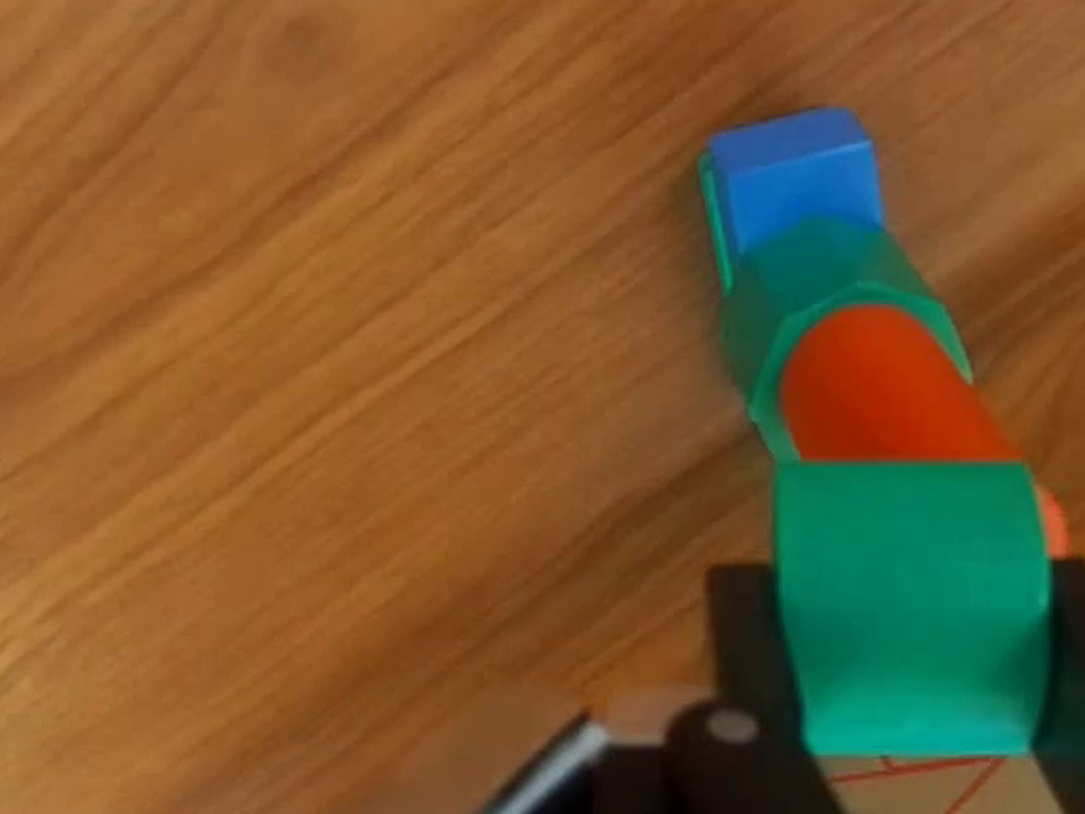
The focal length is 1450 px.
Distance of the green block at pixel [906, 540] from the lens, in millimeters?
Estimated at 156 millimeters.
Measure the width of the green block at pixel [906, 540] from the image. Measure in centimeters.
2.8 centimeters
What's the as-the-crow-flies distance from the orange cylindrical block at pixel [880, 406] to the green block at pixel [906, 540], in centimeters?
I get 6.5 centimeters.
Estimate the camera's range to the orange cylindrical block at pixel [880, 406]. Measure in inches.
Estimated at 8.6 inches.
